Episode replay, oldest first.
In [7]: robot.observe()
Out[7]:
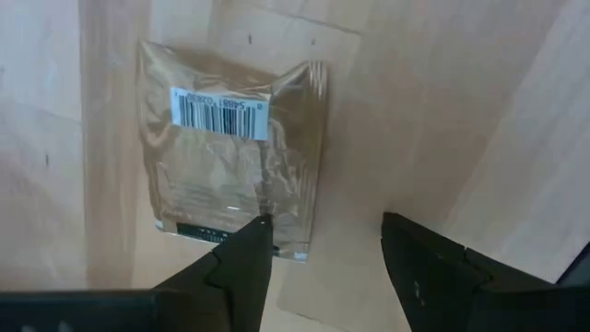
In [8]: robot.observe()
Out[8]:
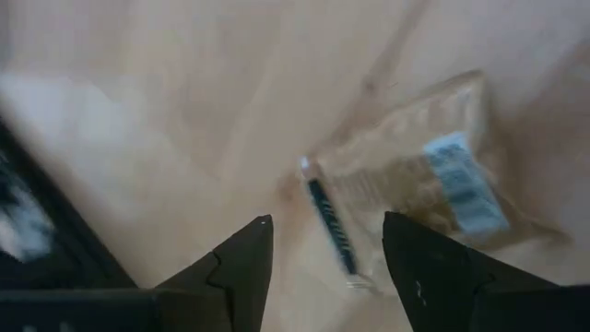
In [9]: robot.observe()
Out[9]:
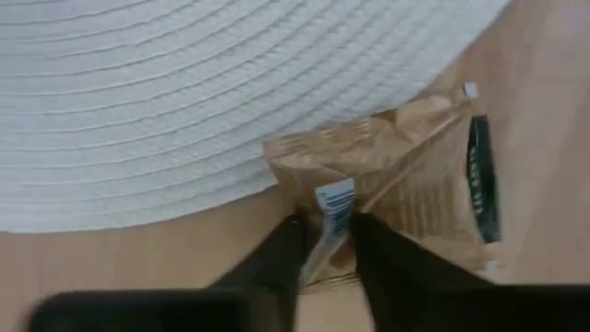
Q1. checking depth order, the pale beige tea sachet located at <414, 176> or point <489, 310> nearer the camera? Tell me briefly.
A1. That's point <489, 310>.

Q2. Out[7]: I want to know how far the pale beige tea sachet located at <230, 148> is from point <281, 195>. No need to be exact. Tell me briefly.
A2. Somewhere around 0.02 m.

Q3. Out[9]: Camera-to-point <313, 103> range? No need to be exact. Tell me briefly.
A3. It's 0.08 m away.

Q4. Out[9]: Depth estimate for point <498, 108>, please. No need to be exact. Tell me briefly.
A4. 0.08 m from the camera.

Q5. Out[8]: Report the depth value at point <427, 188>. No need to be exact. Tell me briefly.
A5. Estimated at 0.11 m.

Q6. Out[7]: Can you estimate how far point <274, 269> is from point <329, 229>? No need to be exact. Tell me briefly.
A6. About 0.03 m.

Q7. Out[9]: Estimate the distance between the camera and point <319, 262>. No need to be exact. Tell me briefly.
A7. Roughly 0.09 m from the viewpoint.

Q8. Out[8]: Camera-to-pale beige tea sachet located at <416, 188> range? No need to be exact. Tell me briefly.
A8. It's roughly 0.11 m from the lens.

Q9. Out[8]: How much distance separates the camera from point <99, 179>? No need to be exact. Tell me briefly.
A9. 0.24 m from the camera.

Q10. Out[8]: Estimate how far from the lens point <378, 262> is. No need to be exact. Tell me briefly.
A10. About 0.12 m from the camera.

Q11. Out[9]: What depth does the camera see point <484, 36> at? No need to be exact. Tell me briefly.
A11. The depth is 0.08 m.

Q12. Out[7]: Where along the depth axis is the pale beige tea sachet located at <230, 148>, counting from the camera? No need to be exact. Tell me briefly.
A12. 0.10 m, roughly.

